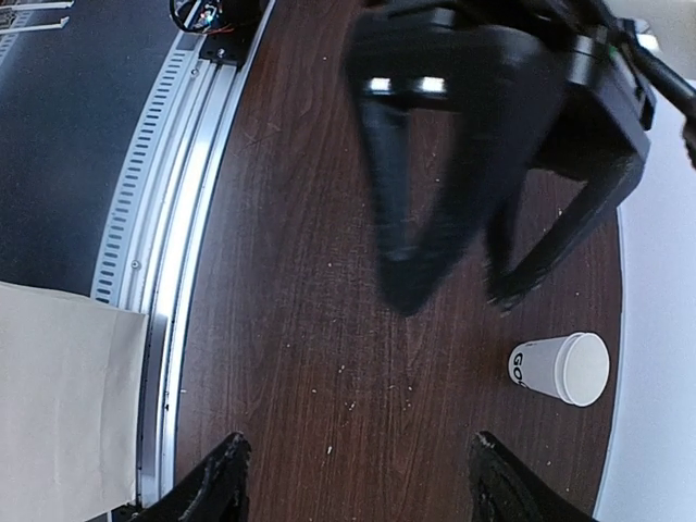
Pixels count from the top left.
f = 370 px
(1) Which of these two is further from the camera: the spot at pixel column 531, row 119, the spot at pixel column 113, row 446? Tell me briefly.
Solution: The spot at pixel column 113, row 446.
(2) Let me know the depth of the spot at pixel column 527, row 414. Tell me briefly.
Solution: Close to 47.3 centimeters.
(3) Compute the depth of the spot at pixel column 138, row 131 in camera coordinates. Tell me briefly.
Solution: Roughly 40.7 centimeters.
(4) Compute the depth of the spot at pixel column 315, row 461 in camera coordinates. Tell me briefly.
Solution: 39.4 centimeters or so.
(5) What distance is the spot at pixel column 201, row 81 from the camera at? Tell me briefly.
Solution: It's about 44.0 centimeters away.
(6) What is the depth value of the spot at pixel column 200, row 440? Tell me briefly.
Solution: Roughly 36.6 centimeters.
